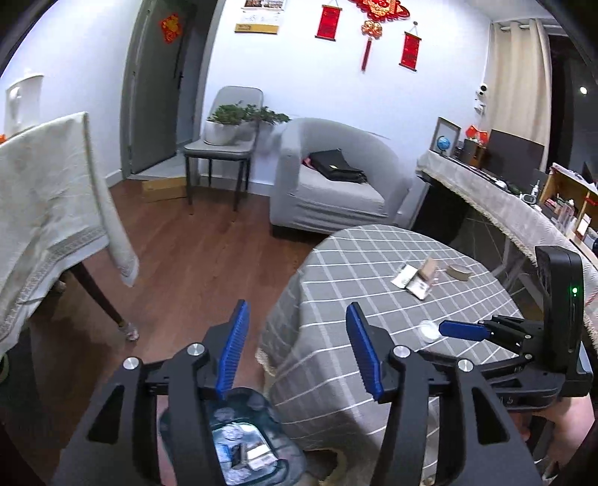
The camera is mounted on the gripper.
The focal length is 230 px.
distance camera the wooden floor at x=194, y=262
Use inches.
The camera is 40.0 inches from the wooden floor at x=194, y=262.

What's the depth to the dark blue plastic trash bin at x=284, y=441 (inches)?
About 17.4 inches.

Where along the depth axis is the spot at pixel x=388, y=163, counting from the camera (inches)?
45.8 inches, roughly.

Say how much deeper the spot at pixel x=242, y=196 sits than the spot at pixel x=301, y=333. Use inches.
Around 57.2 inches deeper.

Depth to the spot at pixel x=154, y=86, please. Use inches.
Estimated at 60.3 inches.

